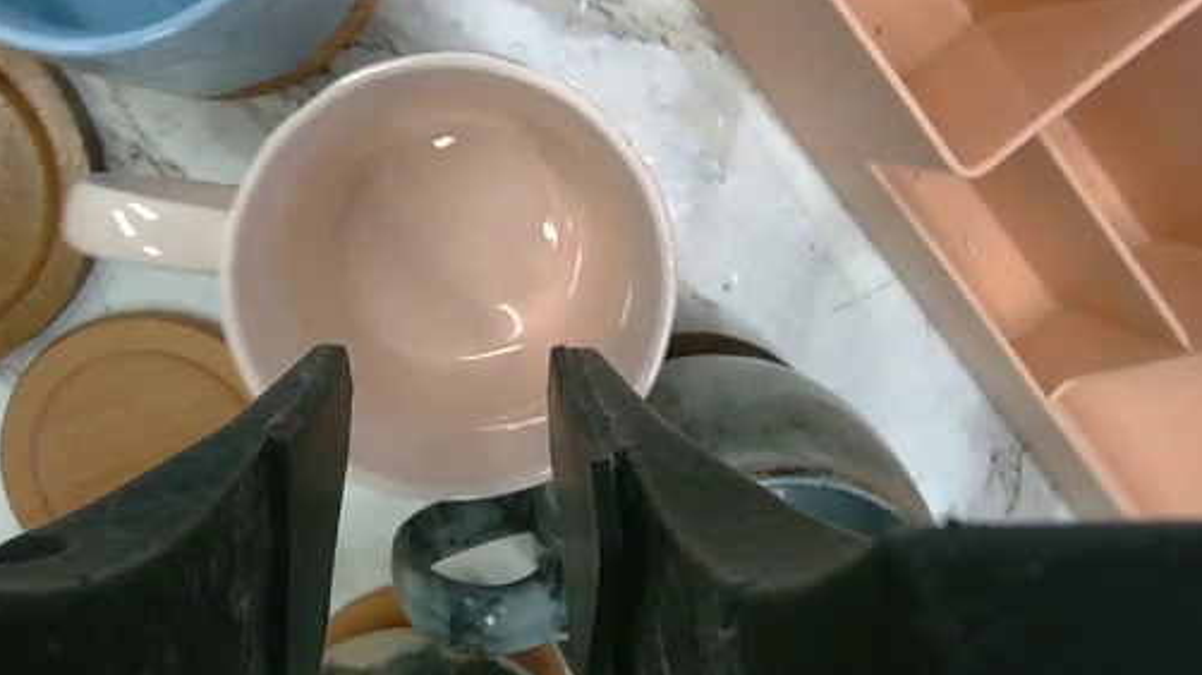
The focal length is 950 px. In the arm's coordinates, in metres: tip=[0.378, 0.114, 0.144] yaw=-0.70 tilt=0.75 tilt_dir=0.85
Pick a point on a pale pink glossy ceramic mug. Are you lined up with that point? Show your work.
Pale pink glossy ceramic mug: at (448, 219)
Going straight down, the gripper lands at: (455, 255)
Error right in the picture ≈ -0.002 m
Error up in the picture ≈ 0.010 m
Picture right, in the arm's axes = (cos(yaw), sin(yaw)) = (cos(-0.70), sin(-0.70)) = (0.765, -0.644)
Picture up, in the arm's axes = (-sin(yaw), cos(yaw)) = (0.644, 0.765)
Move = error right · picture right + error up · picture up = -0.002 · (0.765, -0.644) + 0.010 · (0.644, 0.765) = (0.005, 0.009) m
Goal = tip + move = (0.378, 0.114) + (0.005, 0.009) = (0.383, 0.123) m
Distance to move = √(0.005² + 0.009²) = 0.010 m
Lined up (within 0.02 m)? 0.010 < 0.02, so yes
